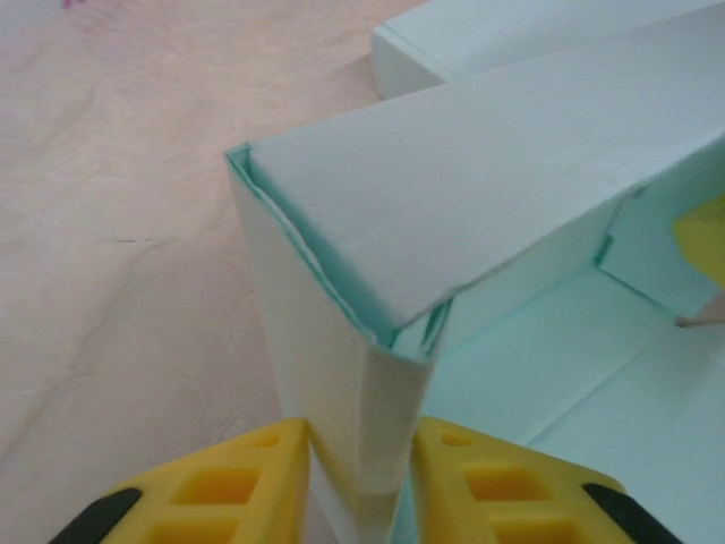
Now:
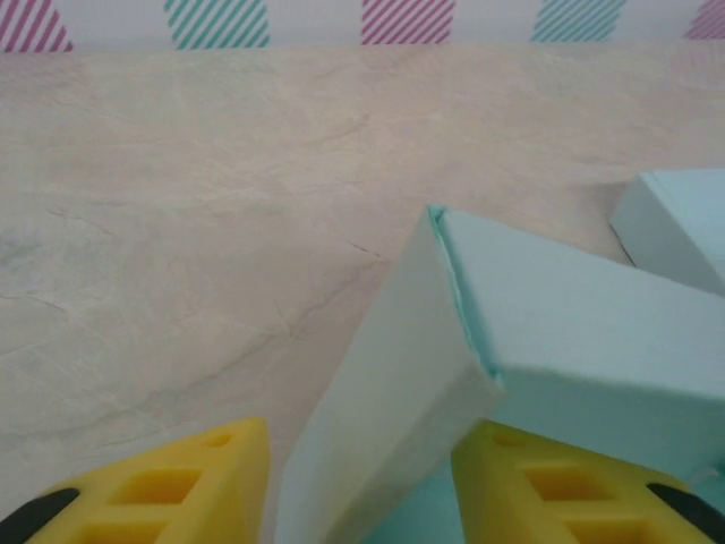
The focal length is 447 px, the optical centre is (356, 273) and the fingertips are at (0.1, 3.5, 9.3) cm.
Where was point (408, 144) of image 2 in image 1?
[147, 102]
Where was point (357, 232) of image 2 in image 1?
[118, 225]
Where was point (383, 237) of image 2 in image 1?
[148, 217]
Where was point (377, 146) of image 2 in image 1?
[114, 119]
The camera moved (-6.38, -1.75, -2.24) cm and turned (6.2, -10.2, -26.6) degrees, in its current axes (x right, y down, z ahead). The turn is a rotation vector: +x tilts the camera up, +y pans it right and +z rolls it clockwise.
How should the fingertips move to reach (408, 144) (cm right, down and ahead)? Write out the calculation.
Match in image 1: (147, 102)
Lens distortion: small
Without the rotation = (147, 102) rotated by (-6.2, 10.2, 26.6) degrees = (319, 110)
Shift in x = 319 - 408 = -89 px
Pixels from centre = 319 - 356 = -37 px
Depth = (focal length · move right - pixels from centre · move ahead) / shift = (447 · (-6.38) - (-37) · (-2.24)) / (-89) = (-2851.86 - 82.88) / (-89) = -2934.74 / (-89) = 33.0 cm
Right of the camera = (x - centre x) · depth / focal length = (408 - 356) · 33.0 / 447 = 3.8 cm
Down from the camera = (y - centre y) · depth / focal length = (144 - 273) · 33.0 / 447 = -9.5 cm
Offset = (right, down, depth) - fingertips = (3.8, -9.5, 33.0) - (0.1, 3.5, 9.3) = (3.7, -13.0, 23.7) cm
Would closing now pinch that exact spot? no
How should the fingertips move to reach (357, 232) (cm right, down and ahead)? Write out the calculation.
Match in image 1: (118, 225)
Lens distortion: small
Without the rotation = (118, 225) rotated by (-6.2, 10.2, 26.6) degrees = (244, 198)
Shift in x = 244 - 357 = -113 px
Pixels from centre = 244 - 356 = -112 px
Depth = (focal length · move right - pixels from centre · move ahead) / shift = (447 · (-6.38) - (-112) · (-2.24)) / (-113) = (-2851.86 - 250.88) / (-113) = -3102.74 / (-113) = 27.5 cm
Right of the camera = (x - centre x) · depth / focal length = (357 - 356) · 27.5 / 447 = 0.1 cm
Down from the camera = (y - centre y) · depth / focal length = (232 - 273) · 27.5 / 447 = -2.5 cm
Offset = (right, down, depth) - fingertips = (0.1, -2.5, 27.5) - (0.1, 3.5, 9.3) = (0.0, -6.0, 18.2) cm
Would closing now pinch that exact spot? no
